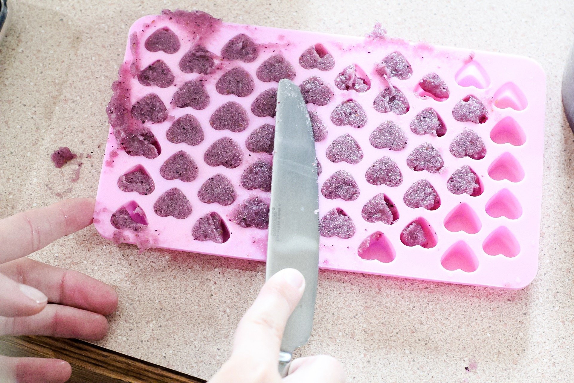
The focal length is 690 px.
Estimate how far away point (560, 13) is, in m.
0.381
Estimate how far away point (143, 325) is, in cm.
34.1
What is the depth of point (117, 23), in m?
0.379
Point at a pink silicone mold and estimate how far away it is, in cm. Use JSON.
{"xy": [359, 179], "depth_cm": 34.4}
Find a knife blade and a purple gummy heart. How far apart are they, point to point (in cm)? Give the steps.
Knife blade: at (293, 212), depth: about 32.9 cm
Purple gummy heart: at (388, 136), depth: about 34.7 cm
Offset across the image: about 6.1 cm
Depth offset = 34.7 - 32.9 = 1.8 cm
Total distance = sqrt(offset across the image^2 + depth offset^2) = sqrt(6.1^2 + 1.8^2) = 6.4 cm
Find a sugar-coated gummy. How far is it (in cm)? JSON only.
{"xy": [172, 204], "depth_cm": 34.1}
